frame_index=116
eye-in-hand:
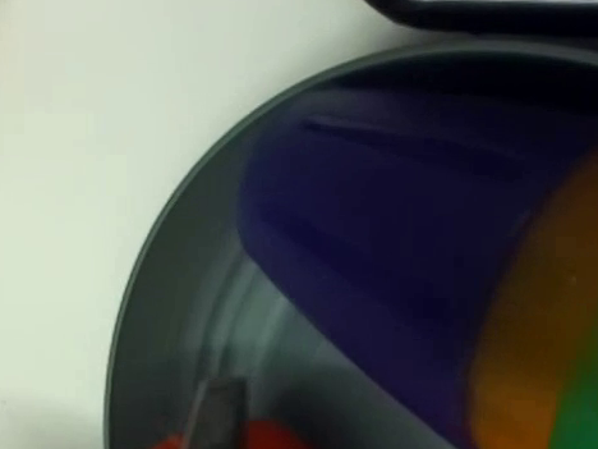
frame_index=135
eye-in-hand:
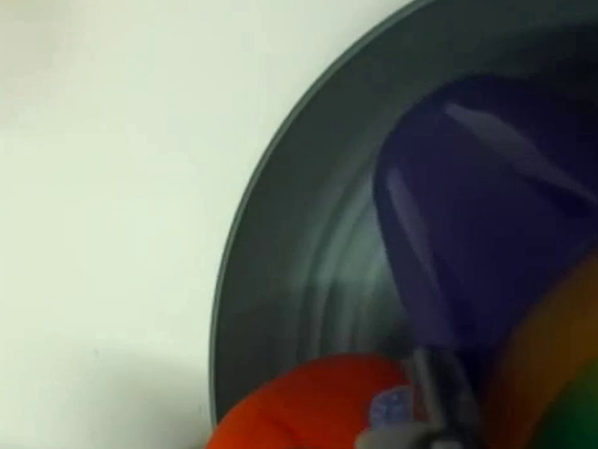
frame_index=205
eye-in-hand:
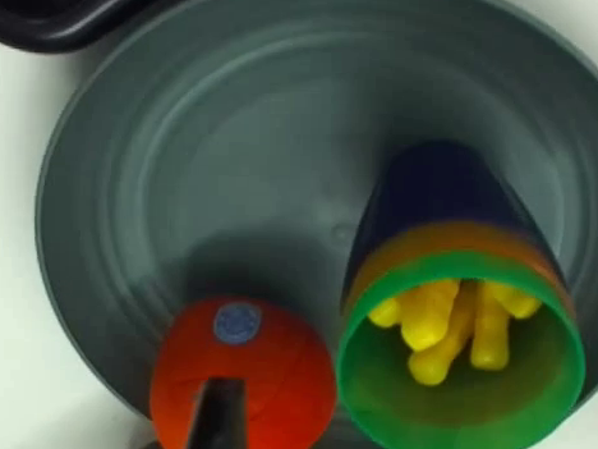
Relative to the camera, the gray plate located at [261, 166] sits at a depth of 39 centimetres.
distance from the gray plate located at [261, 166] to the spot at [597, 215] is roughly 14 centimetres
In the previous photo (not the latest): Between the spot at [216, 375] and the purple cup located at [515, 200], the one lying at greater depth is the spot at [216, 375].
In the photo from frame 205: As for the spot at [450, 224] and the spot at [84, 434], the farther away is the spot at [84, 434].
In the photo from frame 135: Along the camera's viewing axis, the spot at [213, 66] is 33 centimetres out.
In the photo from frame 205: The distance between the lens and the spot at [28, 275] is 44 centimetres.
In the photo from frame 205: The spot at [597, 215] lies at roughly 37 centimetres from the camera.
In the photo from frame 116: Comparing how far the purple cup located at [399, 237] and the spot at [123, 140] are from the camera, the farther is the spot at [123, 140].
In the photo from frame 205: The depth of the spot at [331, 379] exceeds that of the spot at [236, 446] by 24 centimetres.
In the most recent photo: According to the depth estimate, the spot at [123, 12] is 33 centimetres from the camera.
